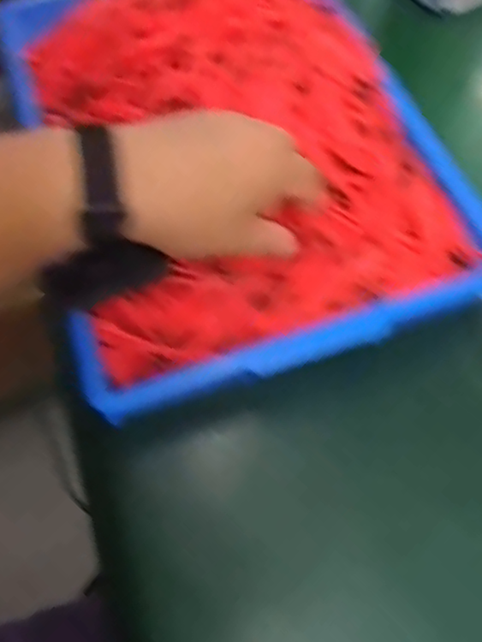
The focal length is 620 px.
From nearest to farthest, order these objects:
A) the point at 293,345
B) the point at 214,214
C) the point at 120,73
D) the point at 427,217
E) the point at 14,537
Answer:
the point at 214,214, the point at 293,345, the point at 427,217, the point at 120,73, the point at 14,537

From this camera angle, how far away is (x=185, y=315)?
416 mm

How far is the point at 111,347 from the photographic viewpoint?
0.390 meters

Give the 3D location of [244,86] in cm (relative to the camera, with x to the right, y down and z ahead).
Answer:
(0.3, -17.9, 47.1)

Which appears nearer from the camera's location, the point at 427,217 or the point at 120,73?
the point at 427,217

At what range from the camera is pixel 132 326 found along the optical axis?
1.306 feet

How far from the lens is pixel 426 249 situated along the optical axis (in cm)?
42.4

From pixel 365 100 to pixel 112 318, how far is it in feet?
0.823

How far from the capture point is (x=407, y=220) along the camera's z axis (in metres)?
0.435

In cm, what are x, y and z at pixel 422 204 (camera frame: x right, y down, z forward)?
(12.8, -8.3, 44.0)

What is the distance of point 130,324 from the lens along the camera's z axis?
0.398m

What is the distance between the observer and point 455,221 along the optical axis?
0.432 meters

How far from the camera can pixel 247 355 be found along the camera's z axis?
0.385 meters

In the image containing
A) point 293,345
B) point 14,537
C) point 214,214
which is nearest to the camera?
point 214,214

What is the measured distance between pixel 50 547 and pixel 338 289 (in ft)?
3.259

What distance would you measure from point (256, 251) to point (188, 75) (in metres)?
0.176

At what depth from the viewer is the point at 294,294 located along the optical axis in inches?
16.95

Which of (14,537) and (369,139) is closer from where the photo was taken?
(369,139)

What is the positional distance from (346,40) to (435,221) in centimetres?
17.7

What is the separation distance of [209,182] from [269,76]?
0.606 ft

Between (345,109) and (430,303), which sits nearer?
(430,303)

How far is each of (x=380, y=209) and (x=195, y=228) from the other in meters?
0.164

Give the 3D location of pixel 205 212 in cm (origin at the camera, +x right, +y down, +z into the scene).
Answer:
(-1.9, -5.9, 33.6)
